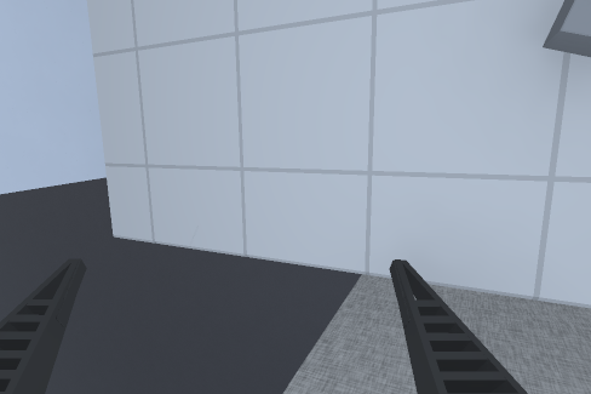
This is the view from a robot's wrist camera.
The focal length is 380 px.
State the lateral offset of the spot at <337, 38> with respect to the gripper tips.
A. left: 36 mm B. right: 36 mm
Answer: B
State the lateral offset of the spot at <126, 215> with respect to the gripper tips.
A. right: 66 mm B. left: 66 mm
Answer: B
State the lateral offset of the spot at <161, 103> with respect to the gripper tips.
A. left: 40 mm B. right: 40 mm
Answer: A
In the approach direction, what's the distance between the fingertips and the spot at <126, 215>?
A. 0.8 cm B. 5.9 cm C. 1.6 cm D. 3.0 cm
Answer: B
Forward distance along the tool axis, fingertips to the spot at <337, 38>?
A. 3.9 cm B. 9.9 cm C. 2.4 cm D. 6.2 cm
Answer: D
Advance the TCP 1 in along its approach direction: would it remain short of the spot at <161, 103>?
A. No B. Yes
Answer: B
